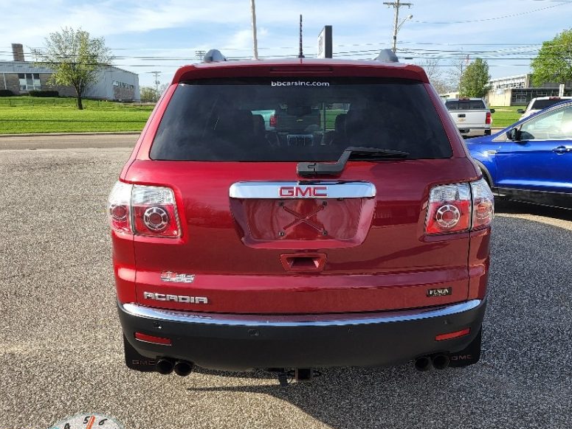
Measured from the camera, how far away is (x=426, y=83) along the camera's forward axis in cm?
259

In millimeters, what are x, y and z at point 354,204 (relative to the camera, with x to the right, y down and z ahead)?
(310, -45, 2175)

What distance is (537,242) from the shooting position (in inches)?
229

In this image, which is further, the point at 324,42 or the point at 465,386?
the point at 324,42

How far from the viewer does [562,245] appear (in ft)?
18.6

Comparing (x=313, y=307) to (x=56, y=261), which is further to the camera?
(x=56, y=261)

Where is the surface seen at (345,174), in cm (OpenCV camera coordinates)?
(27, -18, 217)

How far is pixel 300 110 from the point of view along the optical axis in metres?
2.57

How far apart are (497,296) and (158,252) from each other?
10.4ft

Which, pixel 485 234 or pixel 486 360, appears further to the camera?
pixel 486 360

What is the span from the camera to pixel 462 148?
240 centimetres

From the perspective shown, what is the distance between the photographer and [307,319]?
2.18 metres

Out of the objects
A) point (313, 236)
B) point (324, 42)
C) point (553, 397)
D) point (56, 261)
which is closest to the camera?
point (313, 236)

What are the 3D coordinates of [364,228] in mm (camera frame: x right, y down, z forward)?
(358, 62, 2180)

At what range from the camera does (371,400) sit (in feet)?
9.09

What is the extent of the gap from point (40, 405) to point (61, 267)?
2.63 m

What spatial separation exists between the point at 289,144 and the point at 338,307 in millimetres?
814

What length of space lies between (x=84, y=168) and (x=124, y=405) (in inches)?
431

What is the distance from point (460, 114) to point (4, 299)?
1922 cm

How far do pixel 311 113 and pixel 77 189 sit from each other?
822cm

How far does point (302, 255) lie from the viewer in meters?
2.18

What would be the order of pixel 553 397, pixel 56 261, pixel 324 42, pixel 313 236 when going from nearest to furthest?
1. pixel 313 236
2. pixel 553 397
3. pixel 56 261
4. pixel 324 42

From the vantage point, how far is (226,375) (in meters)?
3.08
